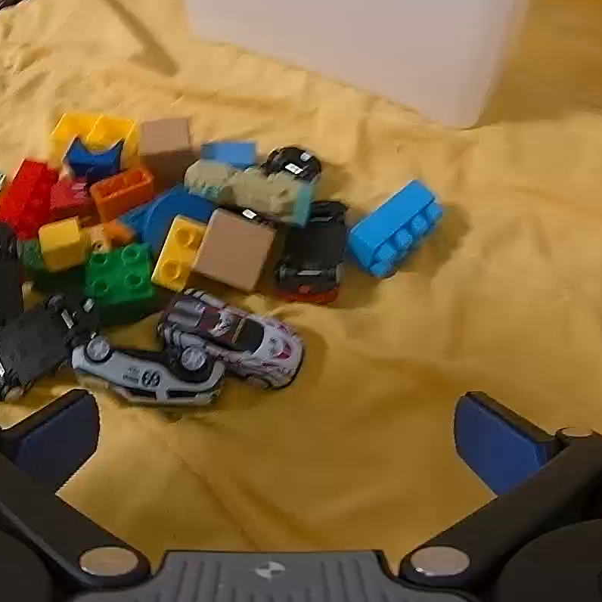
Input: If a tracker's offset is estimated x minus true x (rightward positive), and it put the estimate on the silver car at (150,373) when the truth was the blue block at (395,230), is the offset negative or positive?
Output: negative
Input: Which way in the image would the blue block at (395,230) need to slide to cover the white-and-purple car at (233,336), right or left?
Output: left
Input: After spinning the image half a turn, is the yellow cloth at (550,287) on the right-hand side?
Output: no
